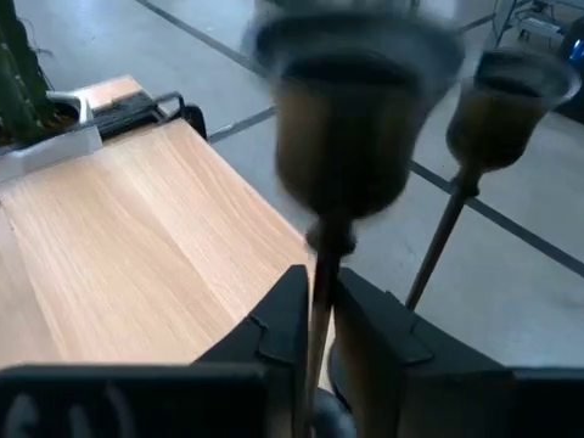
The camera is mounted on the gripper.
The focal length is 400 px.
Along the camera's viewing axis, the spot at (x=475, y=318) is 1.39 metres out.
The direct distance between the spot at (x=561, y=223) and the spot at (x=200, y=203) works out to 1.86 metres.
The spot at (x=187, y=24) lies at a distance from the spot at (x=128, y=260) of about 3.18 metres.
The distance from the camera to the spot at (x=472, y=264) is 1.55 metres.
